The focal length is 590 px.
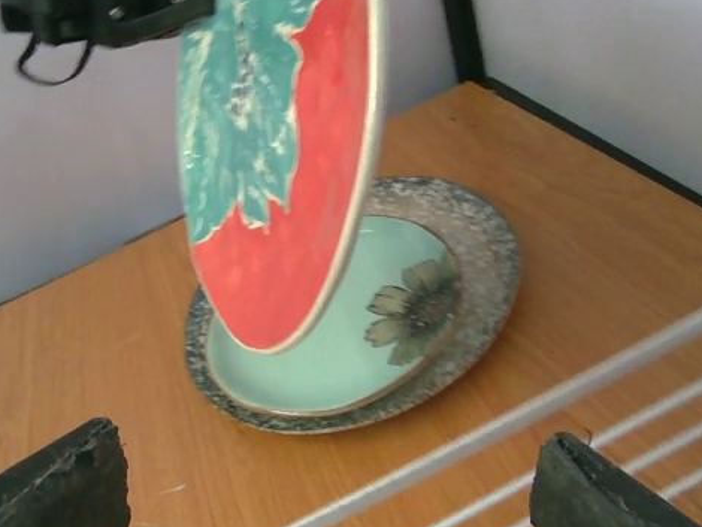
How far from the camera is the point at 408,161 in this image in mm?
604

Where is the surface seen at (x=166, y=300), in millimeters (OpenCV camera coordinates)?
(-176, 35, 551)

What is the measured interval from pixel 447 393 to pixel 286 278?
18.8 centimetres

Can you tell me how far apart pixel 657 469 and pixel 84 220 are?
0.635 meters

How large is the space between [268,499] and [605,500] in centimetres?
32.7

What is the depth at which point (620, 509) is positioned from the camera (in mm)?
69

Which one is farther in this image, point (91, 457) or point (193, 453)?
point (193, 453)

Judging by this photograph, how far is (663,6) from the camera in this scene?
410 mm

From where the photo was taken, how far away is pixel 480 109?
0.637 metres

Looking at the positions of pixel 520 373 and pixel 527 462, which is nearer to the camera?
pixel 527 462

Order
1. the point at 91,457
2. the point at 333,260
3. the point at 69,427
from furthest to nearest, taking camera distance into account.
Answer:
the point at 69,427 → the point at 333,260 → the point at 91,457

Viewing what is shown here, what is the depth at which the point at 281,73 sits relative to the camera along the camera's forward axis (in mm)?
252

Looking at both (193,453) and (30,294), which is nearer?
(193,453)

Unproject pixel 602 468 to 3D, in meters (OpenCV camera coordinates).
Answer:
(0.033, 0.027, 0.079)

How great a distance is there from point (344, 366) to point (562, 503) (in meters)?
0.332

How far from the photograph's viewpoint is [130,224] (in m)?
0.713

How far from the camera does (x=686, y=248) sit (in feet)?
1.367

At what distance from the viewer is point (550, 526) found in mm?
89

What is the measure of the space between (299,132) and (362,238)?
279 mm

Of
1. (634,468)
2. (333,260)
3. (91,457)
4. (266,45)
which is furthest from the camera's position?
(634,468)

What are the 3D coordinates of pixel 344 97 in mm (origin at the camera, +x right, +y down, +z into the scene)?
(-2, -57, 199)

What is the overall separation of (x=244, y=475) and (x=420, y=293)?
0.576ft

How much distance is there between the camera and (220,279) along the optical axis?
11.64 inches
